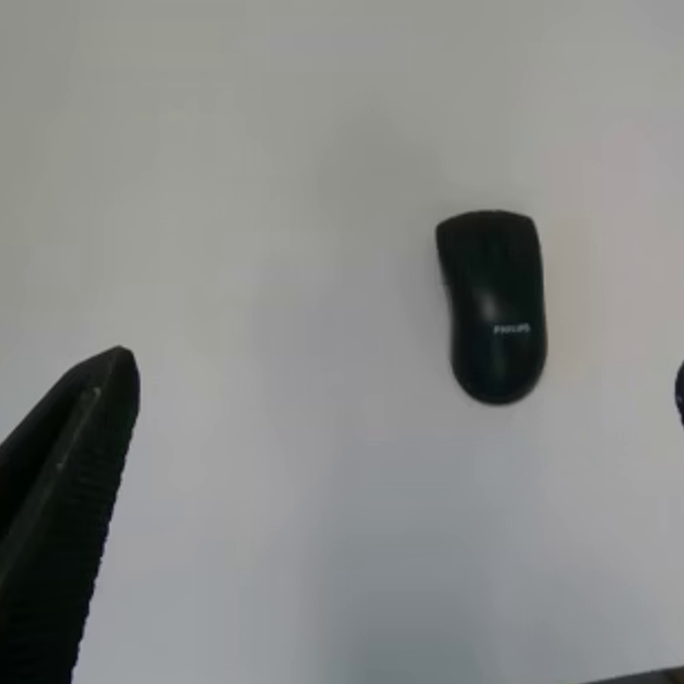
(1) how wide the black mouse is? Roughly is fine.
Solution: Roughly 5 cm
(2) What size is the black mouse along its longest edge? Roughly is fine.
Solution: Roughly 11 cm
